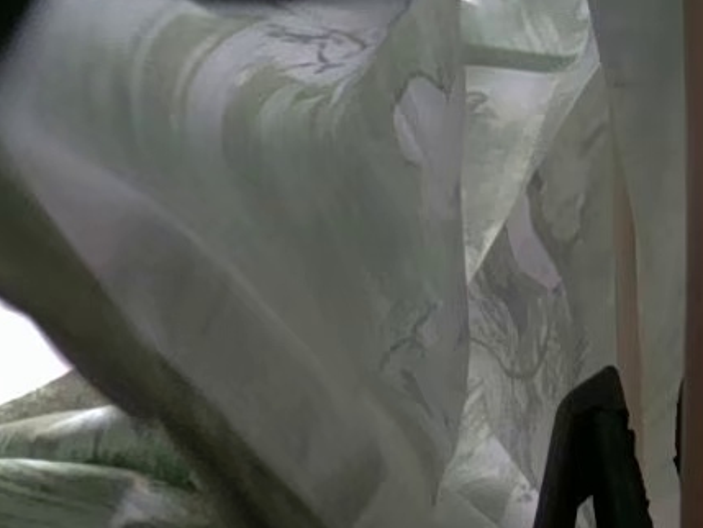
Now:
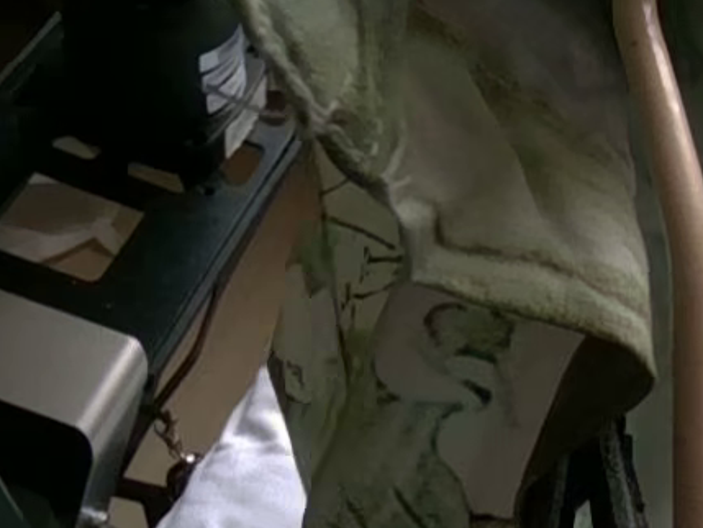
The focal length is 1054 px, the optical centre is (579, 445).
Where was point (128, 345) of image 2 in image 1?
out of view
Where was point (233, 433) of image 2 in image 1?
out of view
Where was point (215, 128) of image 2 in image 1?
out of view
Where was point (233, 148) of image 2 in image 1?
out of view
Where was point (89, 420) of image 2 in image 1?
out of view
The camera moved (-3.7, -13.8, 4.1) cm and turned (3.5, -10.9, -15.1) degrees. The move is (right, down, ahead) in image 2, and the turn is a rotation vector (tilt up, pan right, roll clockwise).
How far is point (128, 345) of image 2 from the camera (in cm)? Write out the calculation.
Same point in image 1: out of view, so can't triangulate
Estimated depth ≈ 48.5 cm
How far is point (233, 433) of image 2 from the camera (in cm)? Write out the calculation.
Same point in image 1: out of view, so can't triangulate
Estimated depth ≈ 49.7 cm
